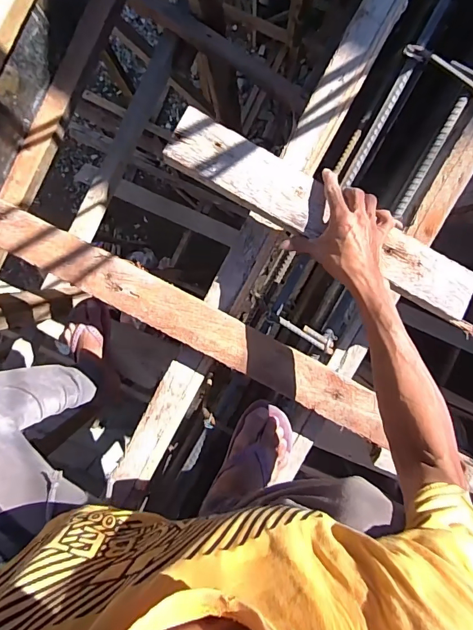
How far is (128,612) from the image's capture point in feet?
0.781

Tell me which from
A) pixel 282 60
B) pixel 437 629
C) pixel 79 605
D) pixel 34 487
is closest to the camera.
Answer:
pixel 437 629

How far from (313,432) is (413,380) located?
0.311 metres

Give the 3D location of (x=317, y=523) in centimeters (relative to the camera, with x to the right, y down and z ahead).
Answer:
(5.8, 14.7, 28.7)

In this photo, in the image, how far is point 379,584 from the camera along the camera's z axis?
0.779ft

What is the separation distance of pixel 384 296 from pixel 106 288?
403 millimetres

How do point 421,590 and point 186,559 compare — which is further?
point 186,559

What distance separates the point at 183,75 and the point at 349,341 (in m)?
0.857

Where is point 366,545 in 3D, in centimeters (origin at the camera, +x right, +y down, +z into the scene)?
(8.3, 14.6, 25.6)

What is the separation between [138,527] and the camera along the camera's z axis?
0.389 meters

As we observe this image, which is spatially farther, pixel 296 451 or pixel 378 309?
pixel 296 451

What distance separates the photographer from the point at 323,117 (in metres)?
0.622

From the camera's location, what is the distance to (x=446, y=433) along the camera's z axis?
1.359 feet

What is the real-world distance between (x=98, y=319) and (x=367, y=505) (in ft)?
2.543

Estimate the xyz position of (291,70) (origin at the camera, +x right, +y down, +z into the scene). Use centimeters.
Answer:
(35.5, -156.0, 244.7)

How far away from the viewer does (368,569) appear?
0.246 m

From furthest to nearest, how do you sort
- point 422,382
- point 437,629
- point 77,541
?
point 422,382 > point 77,541 > point 437,629

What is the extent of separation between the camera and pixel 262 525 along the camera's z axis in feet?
0.953

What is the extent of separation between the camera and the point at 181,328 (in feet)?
2.015

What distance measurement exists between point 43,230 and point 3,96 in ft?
1.166

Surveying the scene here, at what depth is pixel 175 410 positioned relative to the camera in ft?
2.228

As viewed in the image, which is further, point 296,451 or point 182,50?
point 182,50

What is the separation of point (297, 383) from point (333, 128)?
1.358 feet
